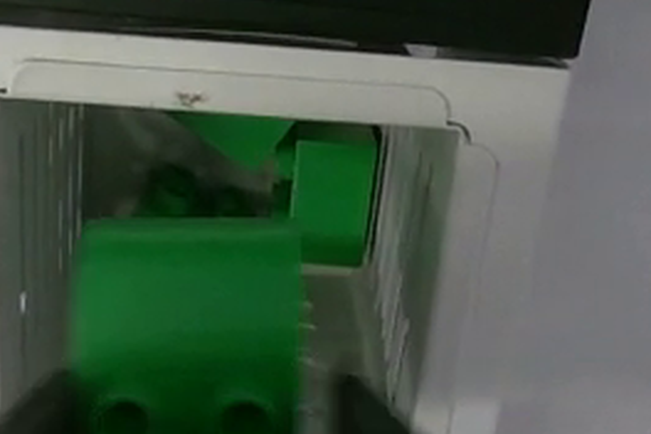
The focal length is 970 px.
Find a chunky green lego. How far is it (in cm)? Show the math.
Pixel: (183, 304)
Edge pixels: (79, 386), (296, 391)
Apparent size = √((296 - 79)² + (391 - 386)²) = 217 px
Actual size ≈ 3.0 cm
Distance from the camera = focal length × actual size / apparent size = 970 × 3.0 / 217 = 13.4 cm
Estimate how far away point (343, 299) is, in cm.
24.9
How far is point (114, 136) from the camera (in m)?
0.26
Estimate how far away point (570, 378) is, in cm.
32.2
